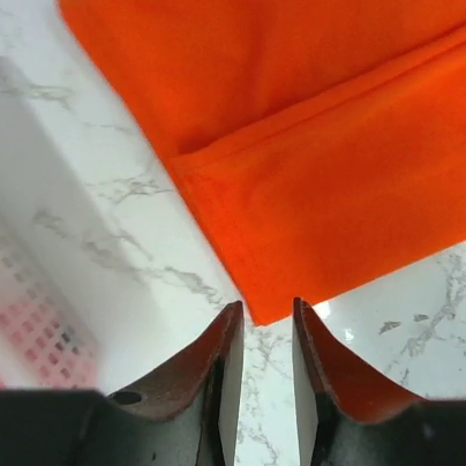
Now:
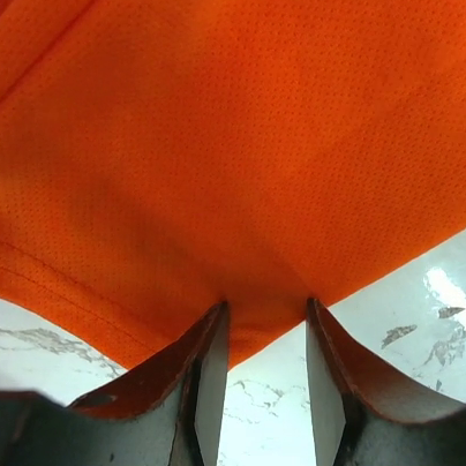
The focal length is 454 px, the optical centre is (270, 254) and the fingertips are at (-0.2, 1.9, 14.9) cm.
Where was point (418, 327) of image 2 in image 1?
[401, 323]
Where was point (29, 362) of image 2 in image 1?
[175, 295]
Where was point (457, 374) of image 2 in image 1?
[419, 366]
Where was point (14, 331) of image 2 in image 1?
[179, 271]
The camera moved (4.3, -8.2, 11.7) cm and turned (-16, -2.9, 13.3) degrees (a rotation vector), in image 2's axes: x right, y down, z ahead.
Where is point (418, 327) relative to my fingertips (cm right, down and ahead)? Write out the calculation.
Match in image 1: (401, 323)
Lens distortion: small
With the camera's turn undone = (401, 323) rotated by (16, 2.9, -13.3) degrees = (425, 161)
Parallax in y = 161 - 327 = -166 px
Pixels from centre = 161 - 254 = -93 px
Depth = (focal length * move down - pixels from centre * move ahead) / parallax = (454 * (-8.2) - (-93) * 11.7) / (-166) = (-3722.8 - (-1088.1)) / (-166) = -2634.7 / (-166) = 15.9 cm
Right of the camera = (x - centre x) * depth / focal length = (418 - 270) * 15.9 / 454 = 5.2 cm
Down from the camera = (y - centre y) * depth / focal length = (327 - 254) * 15.9 / 454 = 2.6 cm
Offset = (right, down, depth) - fingertips = (5.2, 2.6, 15.9) - (-0.2, 1.9, 14.9) = (5.4, 0.7, 1.0) cm
Between the fingers? no
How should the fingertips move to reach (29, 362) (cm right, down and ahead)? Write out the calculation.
Match in image 1: (175, 295)
Lens distortion: small
With the camera's turn undone = (175, 295) rotated by (16, 2.9, -13.3) degrees = (195, 187)
Parallax in y = 187 - 362 = -175 px
Pixels from centre = 187 - 254 = -67 px
Depth = (focal length * move down - pixels from centre * move ahead) / parallax = (454 * (-8.2) - (-67) * 11.7) / (-175) = (-3722.8 - (-783.9)) / (-175) = -2938.9 / (-175) = 16.8 cm
Right of the camera = (x - centre x) * depth / focal length = (29 - 270) * 16.8 / 454 = -8.9 cm
Down from the camera = (y - centre y) * depth / focal length = (362 - 254) * 16.8 / 454 = 4.0 cm
Offset = (right, down, depth) - fingertips = (-8.9, 4.0, 16.8) - (-0.2, 1.9, 14.9) = (-8.7, 2.1, 1.9) cm
Between the fingers? no
